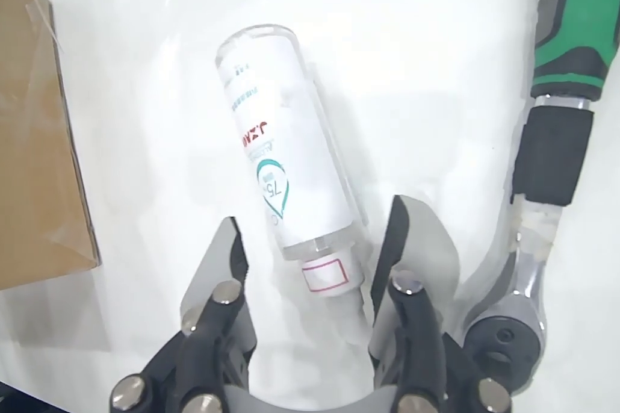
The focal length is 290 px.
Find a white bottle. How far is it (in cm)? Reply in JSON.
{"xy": [272, 96], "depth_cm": 11.2}
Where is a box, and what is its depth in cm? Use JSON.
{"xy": [17, 215], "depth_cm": 19.2}
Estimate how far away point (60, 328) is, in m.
0.277
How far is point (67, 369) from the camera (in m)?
0.282
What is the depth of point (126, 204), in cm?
21.8
